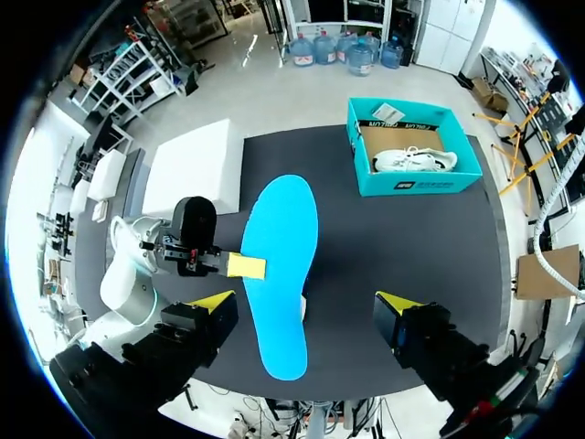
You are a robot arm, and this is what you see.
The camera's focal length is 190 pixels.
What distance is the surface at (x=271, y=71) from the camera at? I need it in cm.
around 189.1 cm
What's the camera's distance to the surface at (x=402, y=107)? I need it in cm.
around 50.9 cm
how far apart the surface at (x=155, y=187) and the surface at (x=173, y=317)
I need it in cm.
around 70.5 cm
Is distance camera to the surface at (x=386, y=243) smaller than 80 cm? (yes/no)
yes
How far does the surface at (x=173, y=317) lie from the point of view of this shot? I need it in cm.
around 5.9 cm
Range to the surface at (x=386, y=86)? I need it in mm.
around 1621 mm
